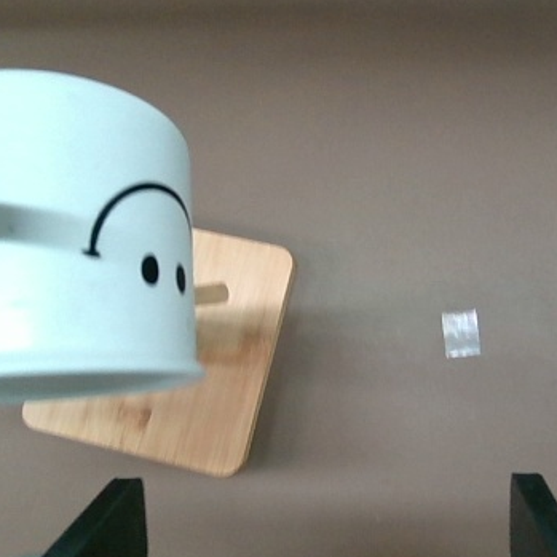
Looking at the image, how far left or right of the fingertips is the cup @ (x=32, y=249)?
It comes to 7.4 centimetres to the left.
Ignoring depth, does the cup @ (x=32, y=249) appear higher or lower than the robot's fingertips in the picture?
In the picture, the cup @ (x=32, y=249) appears higher than the robot's fingertips.
